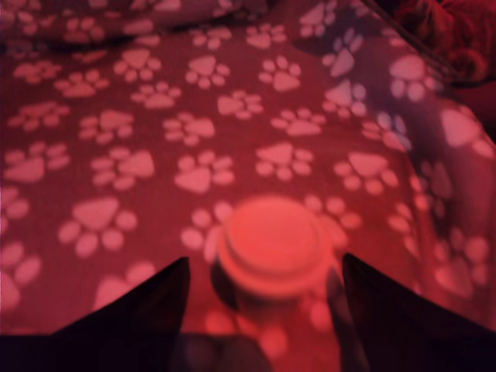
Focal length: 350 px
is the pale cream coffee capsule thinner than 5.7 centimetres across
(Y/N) Y
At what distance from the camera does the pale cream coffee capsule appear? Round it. 10 centimetres
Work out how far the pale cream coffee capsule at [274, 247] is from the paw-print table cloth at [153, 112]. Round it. 16 centimetres
